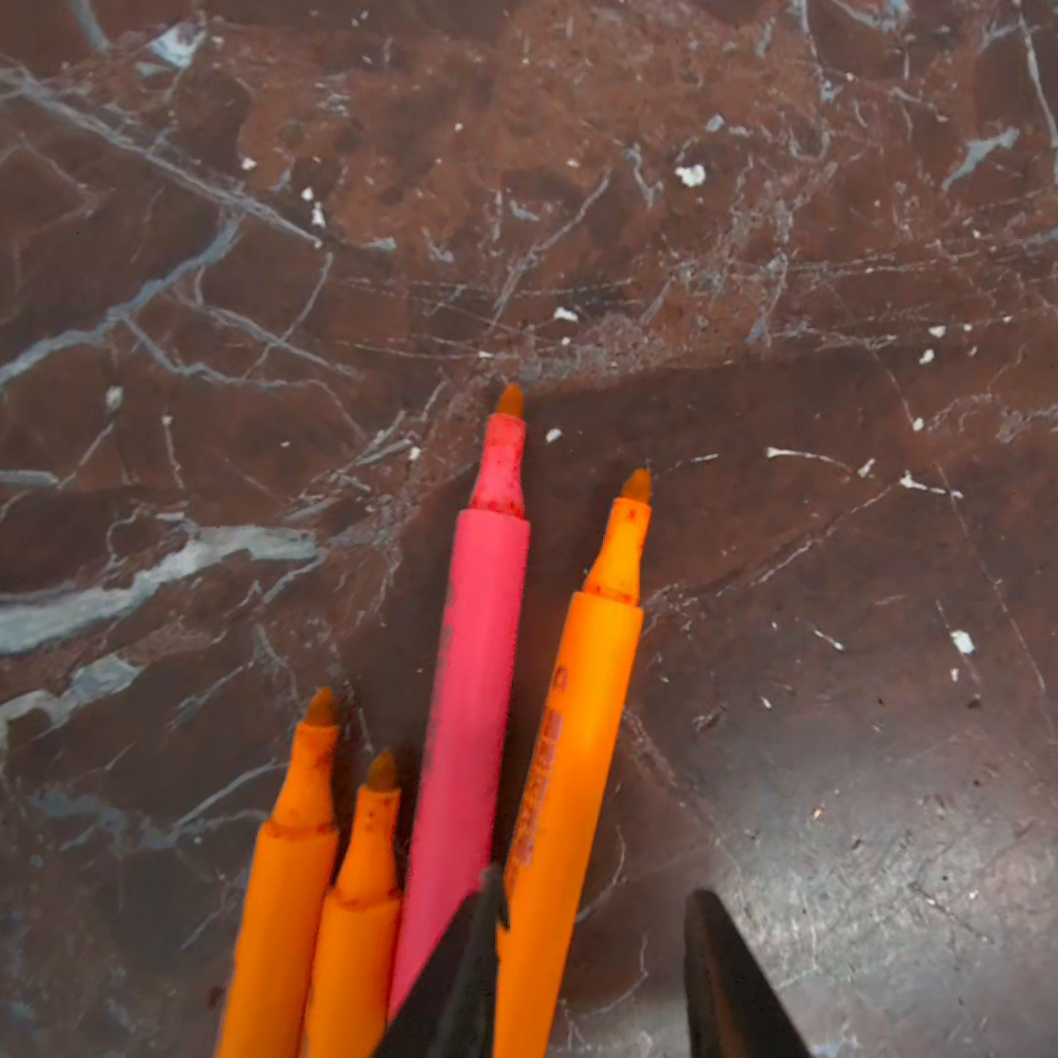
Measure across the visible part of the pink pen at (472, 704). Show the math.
Physical size ≈ 1.5 cm
Edge pixels: (433, 699), (508, 710)
Apparent size = √((508 − 433)² + (710 − 699)²) = 76 px
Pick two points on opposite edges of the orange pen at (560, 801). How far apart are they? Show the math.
Physical size ≈ 1.5 cm
Edge pixels: (523, 793), (600, 810)
Apparent size = √((600 − 523)² + (810 − 793)²) = 79 px
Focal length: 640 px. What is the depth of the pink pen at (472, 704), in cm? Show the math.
Depth = focal length × physical size / apparent size = 640 × 1.5 / 76 = 12.6 cm
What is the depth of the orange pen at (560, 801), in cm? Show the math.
Depth = focal length × physical size / apparent size = 640 × 1.5 / 79 = 12.2 cm
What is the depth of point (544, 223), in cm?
14.5
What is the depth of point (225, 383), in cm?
14.2
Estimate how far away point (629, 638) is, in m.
0.127
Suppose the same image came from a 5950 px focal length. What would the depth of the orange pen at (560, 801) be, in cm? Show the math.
Depth = focal length × physical size / apparent size = 5950 × 1.5 / 79 = 113.0 cm
